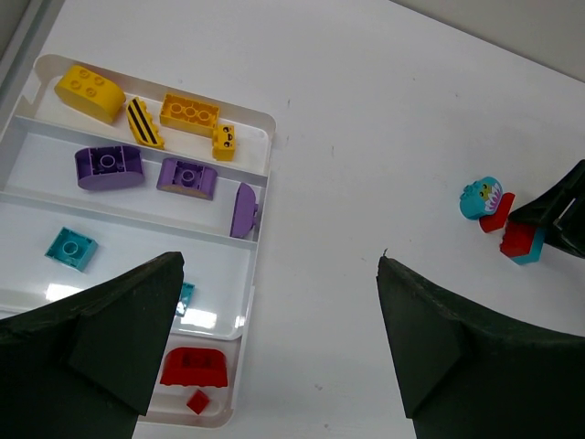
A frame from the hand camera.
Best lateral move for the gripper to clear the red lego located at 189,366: right.
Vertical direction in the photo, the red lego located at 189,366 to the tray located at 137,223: up.
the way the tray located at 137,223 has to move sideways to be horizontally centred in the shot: right.
